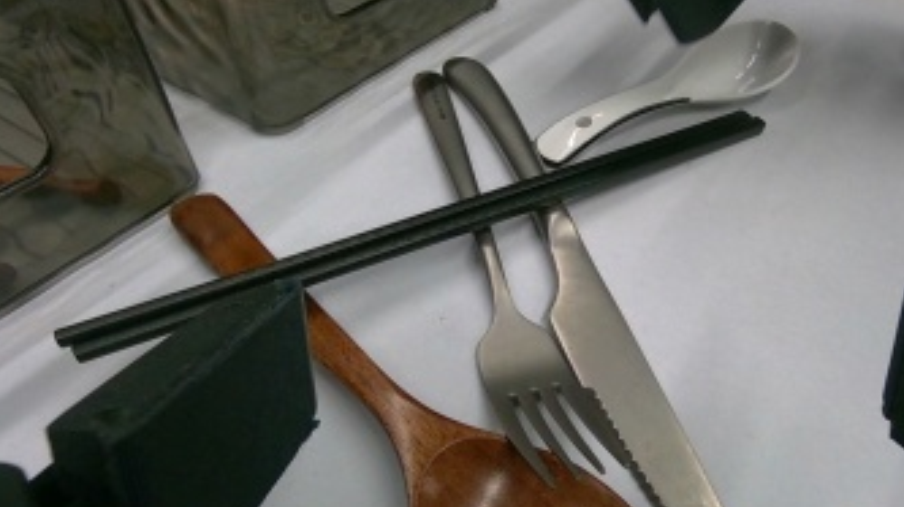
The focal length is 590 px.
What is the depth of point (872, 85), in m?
0.28
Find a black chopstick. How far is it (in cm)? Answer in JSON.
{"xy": [147, 321], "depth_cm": 13.4}
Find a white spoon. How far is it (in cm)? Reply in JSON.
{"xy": [734, 66], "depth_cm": 25.9}
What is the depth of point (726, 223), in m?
0.20
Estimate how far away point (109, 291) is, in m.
0.16
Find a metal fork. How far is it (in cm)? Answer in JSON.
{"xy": [522, 367], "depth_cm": 15.7}
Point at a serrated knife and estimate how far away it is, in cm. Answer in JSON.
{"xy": [587, 323], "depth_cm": 16.8}
